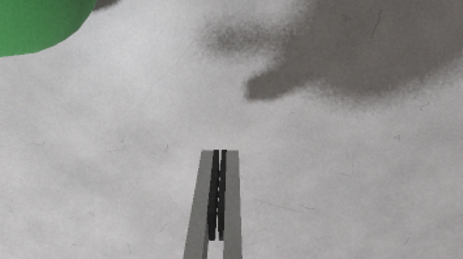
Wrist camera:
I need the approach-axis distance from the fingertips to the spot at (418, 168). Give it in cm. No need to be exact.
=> Along where the gripper points, the separation between its tips and the spot at (418, 168) is 5 cm.
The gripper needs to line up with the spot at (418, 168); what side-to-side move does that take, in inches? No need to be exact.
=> Centering the tool tip on the spot at (418, 168) calls for a sideways translation of 5 in to the right.
